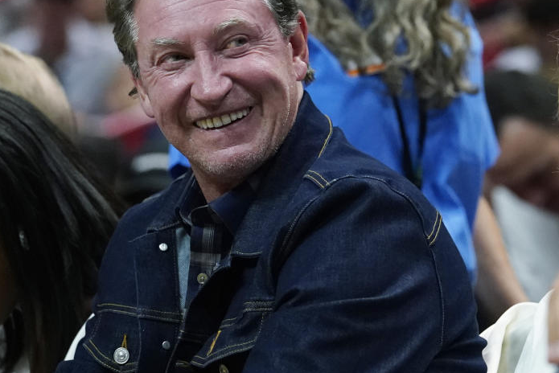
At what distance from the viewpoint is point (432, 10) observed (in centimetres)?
519

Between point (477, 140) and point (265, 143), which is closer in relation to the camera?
point (265, 143)

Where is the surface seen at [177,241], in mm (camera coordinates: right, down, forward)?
(-185, 100, 4113)

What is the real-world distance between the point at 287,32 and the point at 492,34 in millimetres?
8341

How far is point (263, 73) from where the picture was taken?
12.8 ft

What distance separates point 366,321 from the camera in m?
3.33

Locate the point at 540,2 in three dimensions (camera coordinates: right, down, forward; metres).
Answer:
(1.12, -0.80, 9.80)

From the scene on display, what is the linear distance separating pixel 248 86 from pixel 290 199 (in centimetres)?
25

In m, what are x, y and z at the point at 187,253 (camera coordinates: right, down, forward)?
(-0.17, 0.12, 4.09)

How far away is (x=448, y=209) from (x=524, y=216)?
89.6 inches

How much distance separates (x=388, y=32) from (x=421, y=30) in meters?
0.07

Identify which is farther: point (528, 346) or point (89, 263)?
point (89, 263)

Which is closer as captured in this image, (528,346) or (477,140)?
(528,346)

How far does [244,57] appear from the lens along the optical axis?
391 centimetres

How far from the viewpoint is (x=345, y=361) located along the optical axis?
3305 mm

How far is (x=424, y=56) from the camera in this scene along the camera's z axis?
5062mm

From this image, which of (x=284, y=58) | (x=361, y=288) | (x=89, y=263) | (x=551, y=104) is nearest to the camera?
(x=361, y=288)

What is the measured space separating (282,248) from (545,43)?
240 inches

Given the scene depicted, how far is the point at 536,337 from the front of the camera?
154 inches

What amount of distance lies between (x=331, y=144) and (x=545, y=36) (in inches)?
225

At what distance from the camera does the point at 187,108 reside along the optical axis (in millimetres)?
3979

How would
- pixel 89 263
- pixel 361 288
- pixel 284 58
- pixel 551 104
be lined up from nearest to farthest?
pixel 361 288
pixel 284 58
pixel 89 263
pixel 551 104

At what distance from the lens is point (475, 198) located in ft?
17.7
